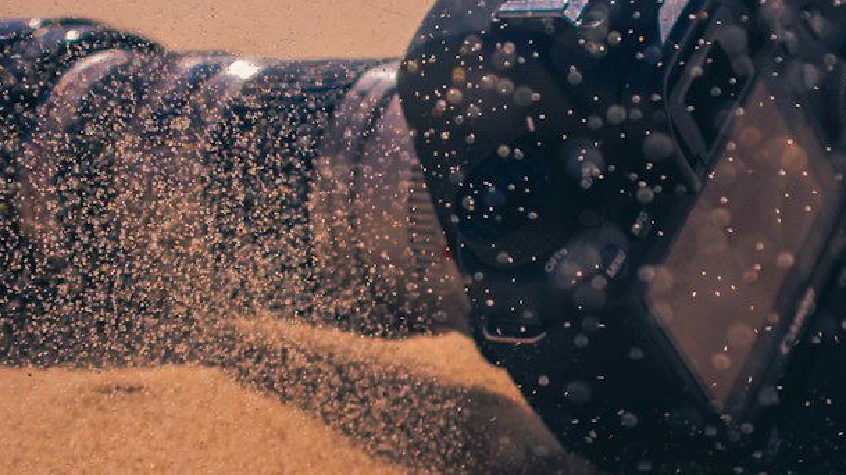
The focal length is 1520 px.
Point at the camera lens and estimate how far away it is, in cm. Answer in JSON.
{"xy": [131, 190], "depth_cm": 42.6}
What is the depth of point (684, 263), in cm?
32.7
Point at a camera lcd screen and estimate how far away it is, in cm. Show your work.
Position in the image: (748, 246)
Opposite edges: (706, 389), (796, 104)
Size in the image = √((796 - 706)² + (389 - 104)²) = 299 px
Real size ≈ 6.8 cm
Depth = focal length · real size / size in the image = 1520 · 6.8 / 299 = 34.6 cm
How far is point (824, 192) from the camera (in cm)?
36.6
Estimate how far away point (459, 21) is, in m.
0.33
